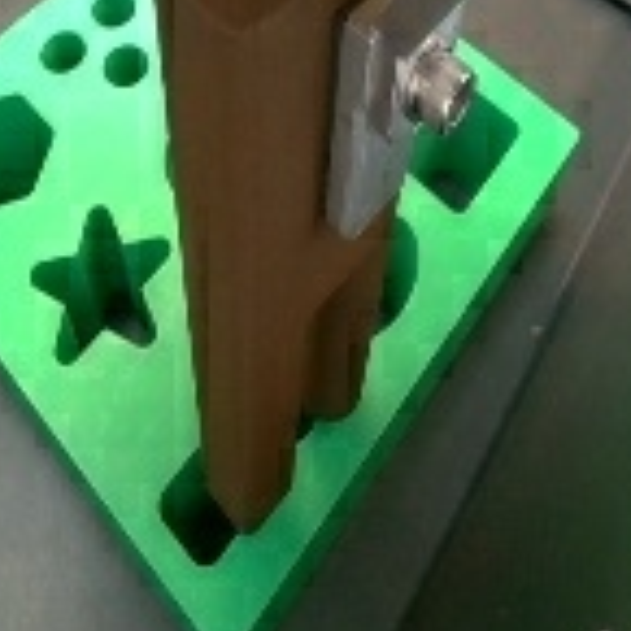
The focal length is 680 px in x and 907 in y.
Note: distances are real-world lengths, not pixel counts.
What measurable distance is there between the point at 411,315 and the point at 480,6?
0.211 metres

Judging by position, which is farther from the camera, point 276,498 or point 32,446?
point 32,446

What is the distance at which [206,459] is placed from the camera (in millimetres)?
201

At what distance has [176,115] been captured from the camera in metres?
0.129

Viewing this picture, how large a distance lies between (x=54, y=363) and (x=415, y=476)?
15.2 centimetres

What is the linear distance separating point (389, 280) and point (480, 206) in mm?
47

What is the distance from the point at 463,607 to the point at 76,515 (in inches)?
6.10

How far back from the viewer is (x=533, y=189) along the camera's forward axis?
297mm

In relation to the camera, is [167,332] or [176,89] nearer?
[176,89]

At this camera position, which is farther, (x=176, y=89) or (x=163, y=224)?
(x=163, y=224)

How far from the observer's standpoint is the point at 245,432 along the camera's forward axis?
0.179m

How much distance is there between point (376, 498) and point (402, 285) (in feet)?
0.230

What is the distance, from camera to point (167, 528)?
0.247m

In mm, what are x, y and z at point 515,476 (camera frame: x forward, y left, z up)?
(264, -75, -45)

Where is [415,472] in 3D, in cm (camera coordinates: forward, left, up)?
(29.6, -4.2, -5.0)

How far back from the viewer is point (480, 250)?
0.926 ft

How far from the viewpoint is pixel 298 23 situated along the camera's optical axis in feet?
0.376

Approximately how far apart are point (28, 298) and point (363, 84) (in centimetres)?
18.4

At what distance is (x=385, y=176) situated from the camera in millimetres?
145

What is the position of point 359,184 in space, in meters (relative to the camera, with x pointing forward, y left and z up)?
(0.140, -0.009, 0.020)

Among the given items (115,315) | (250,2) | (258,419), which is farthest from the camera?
(115,315)

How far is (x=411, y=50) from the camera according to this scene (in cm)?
11.8

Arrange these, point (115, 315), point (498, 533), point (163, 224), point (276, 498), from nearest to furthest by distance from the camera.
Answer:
point (276, 498), point (498, 533), point (163, 224), point (115, 315)
